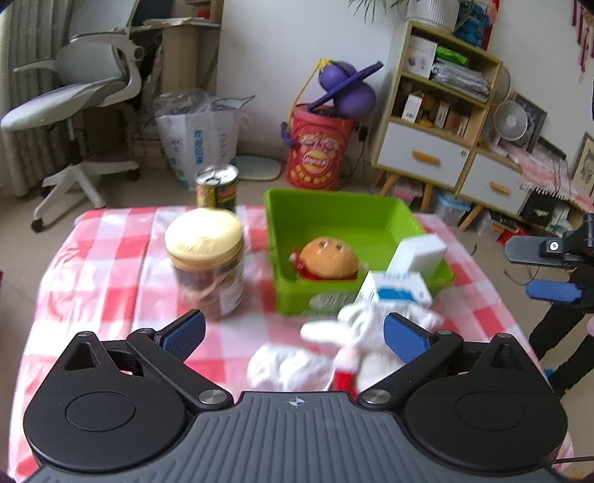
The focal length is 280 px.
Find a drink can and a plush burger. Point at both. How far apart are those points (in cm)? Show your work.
Drink can: pixel (217, 186), depth ≈ 31.4 cm
Plush burger: pixel (329, 258), depth ≈ 32.0 cm
Difference in the image plane ≈ 15.7 cm
Depth difference = 32.0 - 31.4 = 0.6 cm
Straight-line distance = √(difference in the image plane² + depth difference²) = √(15.7² + 0.6²) = 15.7 cm
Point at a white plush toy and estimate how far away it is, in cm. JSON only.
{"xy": [348, 358], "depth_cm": 22.3}
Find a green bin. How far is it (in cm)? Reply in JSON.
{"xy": [334, 212], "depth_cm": 47.9}
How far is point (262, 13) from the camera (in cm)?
90.3
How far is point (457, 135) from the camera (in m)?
0.96
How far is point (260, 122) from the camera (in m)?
1.27
